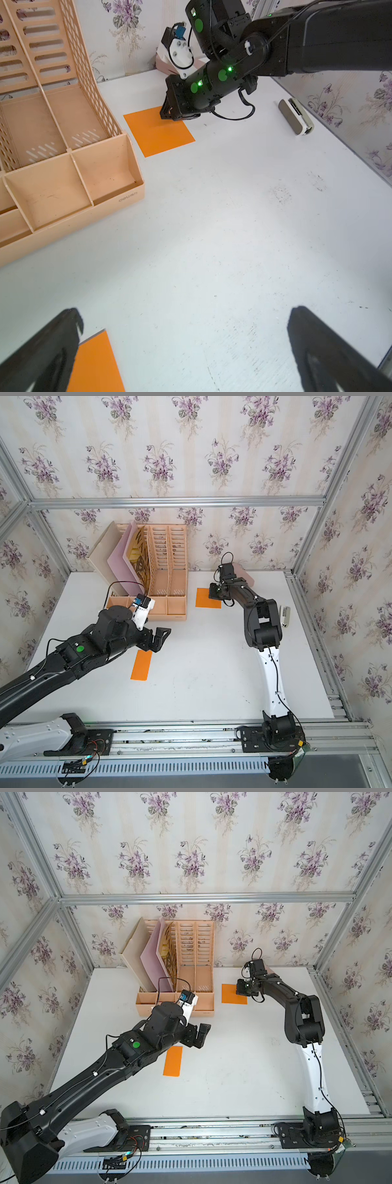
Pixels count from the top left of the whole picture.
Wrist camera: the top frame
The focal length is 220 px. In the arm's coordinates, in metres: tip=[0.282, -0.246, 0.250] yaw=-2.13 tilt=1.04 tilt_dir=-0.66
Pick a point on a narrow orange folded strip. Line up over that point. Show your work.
Narrow orange folded strip: pixel (95, 364)
Going straight down, the gripper lands at: (156, 334)
Gap right in the picture ~ -0.073 m
Gap up in the picture ~ -0.030 m
Picture right, in the arm's axes = (cos(yaw), sin(yaw)) = (cos(-2.13), sin(-2.13)) = (-0.531, -0.848)
Picture up, in the arm's axes = (-sin(yaw), cos(yaw)) = (0.848, -0.531)
Move = gap right * picture right + gap up * picture up = -0.073 * (-0.531, -0.848) + (-0.030) * (0.848, -0.531) = (0.013, 0.078) m
Goal = tip + move = (0.282, -0.246) + (0.013, 0.078) = (0.295, -0.168) m
Distance to move = sqrt(0.013**2 + 0.078**2) = 0.079 m
Lined up before moving (within 0.02 m)? 0.079 >= 0.02, so no
